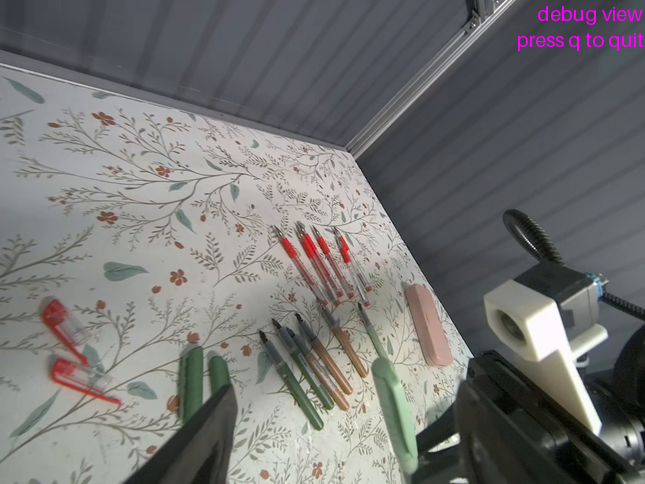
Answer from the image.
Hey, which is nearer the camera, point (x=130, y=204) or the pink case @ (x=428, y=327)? It looks like point (x=130, y=204) is nearer.
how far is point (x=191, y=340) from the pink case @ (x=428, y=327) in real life That's roughly 0.446 meters.
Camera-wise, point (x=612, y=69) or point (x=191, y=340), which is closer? It's point (x=191, y=340).
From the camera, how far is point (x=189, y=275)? Estimated at 0.301 meters.
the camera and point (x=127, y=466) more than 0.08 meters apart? yes
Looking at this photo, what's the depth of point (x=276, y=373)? The depth is 0.310 meters.
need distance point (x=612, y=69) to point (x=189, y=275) Best guess: 0.857 meters.
